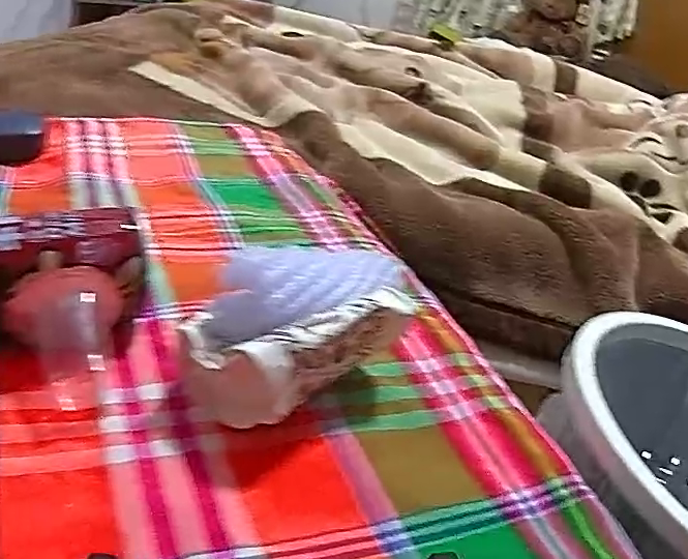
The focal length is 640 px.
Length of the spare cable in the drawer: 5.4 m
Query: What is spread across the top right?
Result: A brown and cream blanket
Query: Find the distance between the brown blanket at pixel (595, 163) and the camera. (in inches)
Result: Roughly 37.0 inches.
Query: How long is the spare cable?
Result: The spare cable is 5.4 m long.
Query: Could you tell me how far apart the table at pixel (285, 556) and the red snack pack at pixel (41, 271) really are? (in inches)
Result: Roughly 5.6 inches.
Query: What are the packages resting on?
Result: A colourful plaid cloth
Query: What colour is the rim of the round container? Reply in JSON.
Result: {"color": "white"}
